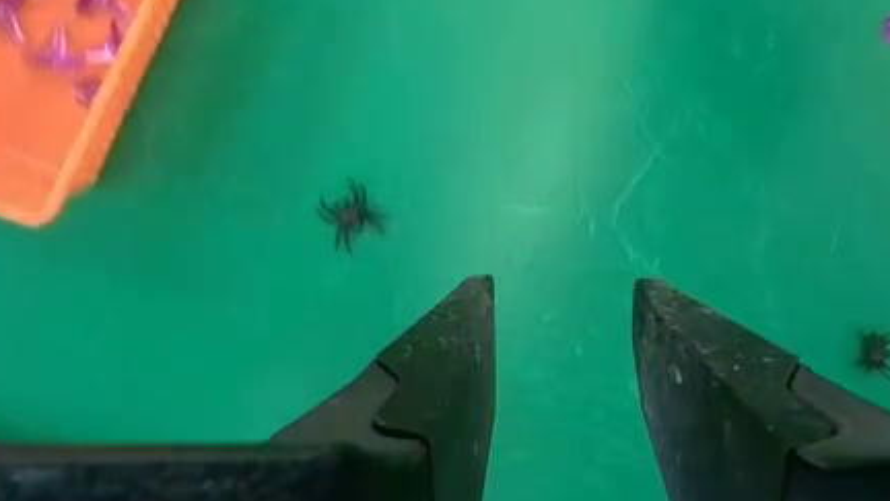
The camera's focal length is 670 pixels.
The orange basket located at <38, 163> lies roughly 0.283 m from the fingertips.
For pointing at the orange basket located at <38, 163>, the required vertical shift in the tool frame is down.
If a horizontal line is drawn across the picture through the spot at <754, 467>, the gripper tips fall above it.
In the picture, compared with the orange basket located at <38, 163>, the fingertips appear lower.
